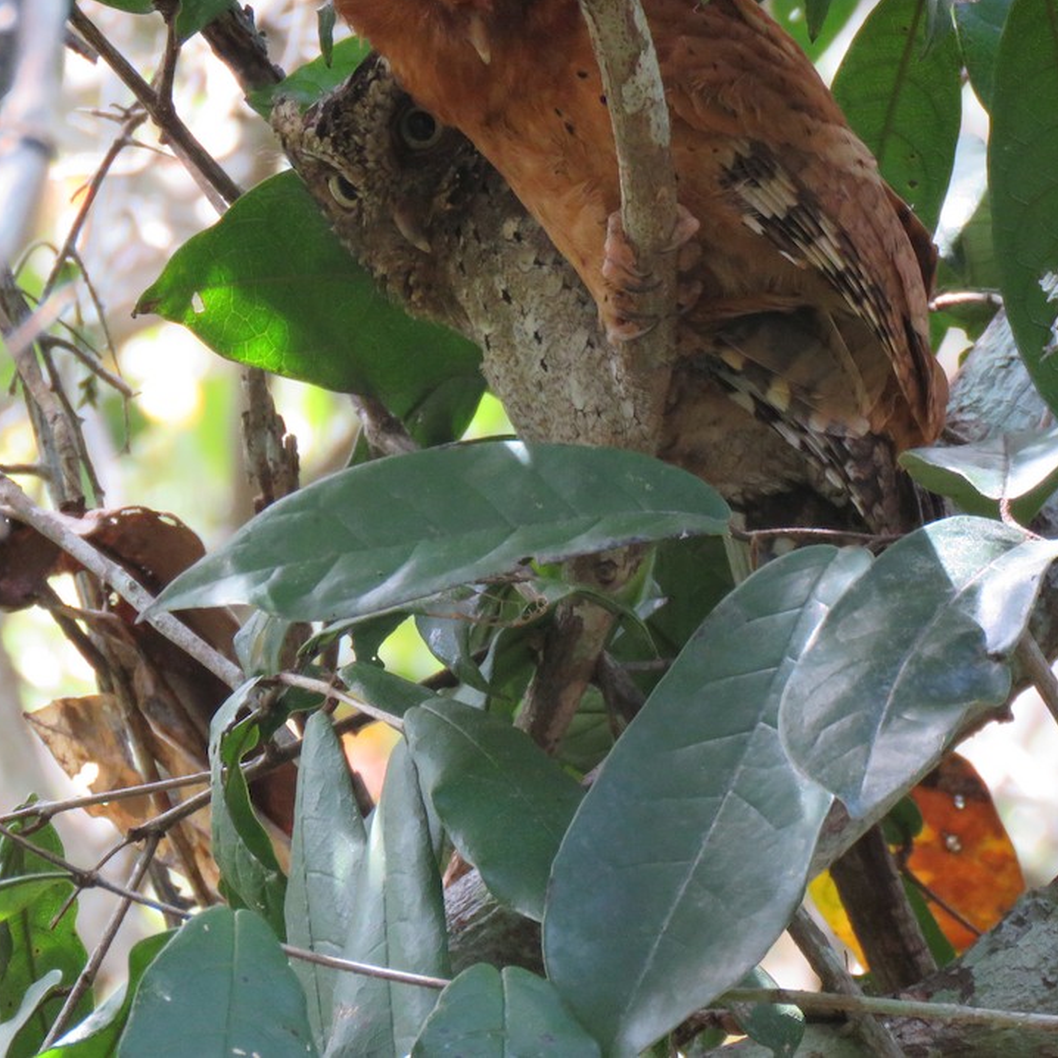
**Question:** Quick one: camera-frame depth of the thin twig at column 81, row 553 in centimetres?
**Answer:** The scene depth at the thin twig at column 81, row 553 is 51.3 cm.

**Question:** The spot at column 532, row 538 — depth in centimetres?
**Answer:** The spot at column 532, row 538 sits 41.1 cm from the camera.

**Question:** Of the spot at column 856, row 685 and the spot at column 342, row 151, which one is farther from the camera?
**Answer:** Of the spot at column 342, row 151 and the spot at column 856, row 685, the camera is farther from the spot at column 342, row 151.

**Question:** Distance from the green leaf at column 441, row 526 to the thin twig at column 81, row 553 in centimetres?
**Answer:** A string stretched from the thin twig at column 81, row 553 to the green leaf at column 441, row 526 would measure 13.2 cm.

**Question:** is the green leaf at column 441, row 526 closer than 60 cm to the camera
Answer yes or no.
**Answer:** yes

